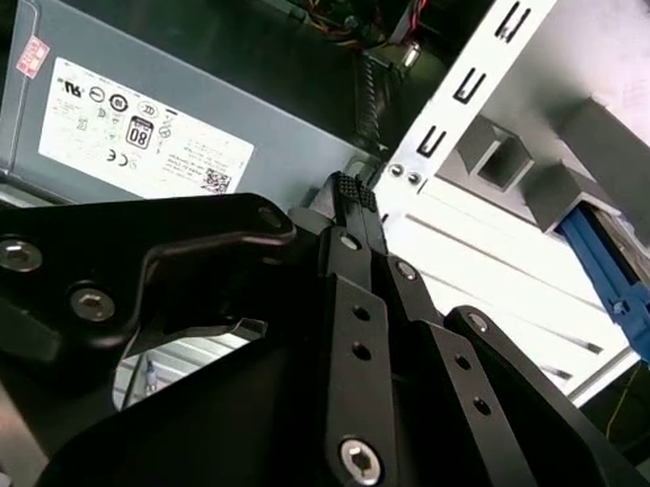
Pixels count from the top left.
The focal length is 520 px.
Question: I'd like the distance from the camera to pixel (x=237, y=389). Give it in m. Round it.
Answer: Roughly 0.08 m from the viewpoint.

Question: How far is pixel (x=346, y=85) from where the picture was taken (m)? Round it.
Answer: The camera is 0.25 m from pixel (x=346, y=85).

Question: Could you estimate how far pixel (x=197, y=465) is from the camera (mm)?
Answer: Pixel (x=197, y=465) sits about 62 mm away.

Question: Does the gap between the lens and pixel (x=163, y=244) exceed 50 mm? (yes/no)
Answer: Yes

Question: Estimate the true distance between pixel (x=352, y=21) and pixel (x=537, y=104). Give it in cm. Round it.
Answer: My estimate is 13 cm.

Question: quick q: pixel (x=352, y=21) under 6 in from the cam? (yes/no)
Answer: No

